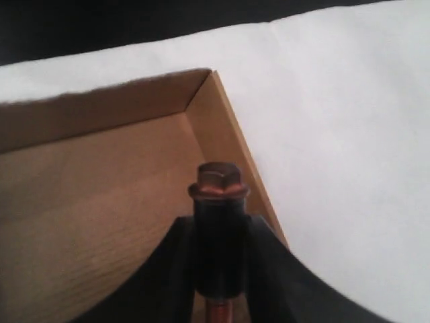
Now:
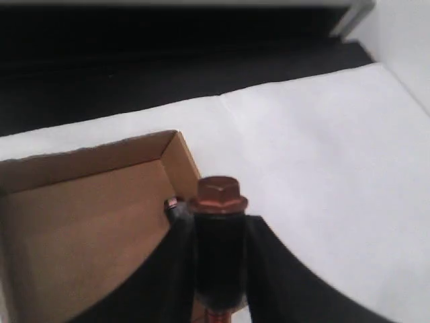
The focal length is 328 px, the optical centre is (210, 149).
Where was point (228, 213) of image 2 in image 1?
moved
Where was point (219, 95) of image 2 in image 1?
[269, 21]
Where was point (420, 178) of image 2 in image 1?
out of view
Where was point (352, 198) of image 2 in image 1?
out of view
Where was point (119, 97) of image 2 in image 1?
[127, 14]
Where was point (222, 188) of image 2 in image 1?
moved
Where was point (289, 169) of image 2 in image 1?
[358, 131]
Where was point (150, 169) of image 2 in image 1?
[170, 126]
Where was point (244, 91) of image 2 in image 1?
[302, 16]
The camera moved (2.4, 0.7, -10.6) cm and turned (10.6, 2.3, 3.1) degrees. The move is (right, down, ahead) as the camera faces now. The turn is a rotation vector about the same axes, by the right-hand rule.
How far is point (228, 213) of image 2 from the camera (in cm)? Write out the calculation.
Same point in image 1: it moved, so can't triangulate
Depth ≈ 10.3 cm
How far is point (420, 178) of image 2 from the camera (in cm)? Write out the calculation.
Same point in image 1: out of view, so can't triangulate
Depth ≈ 50.3 cm
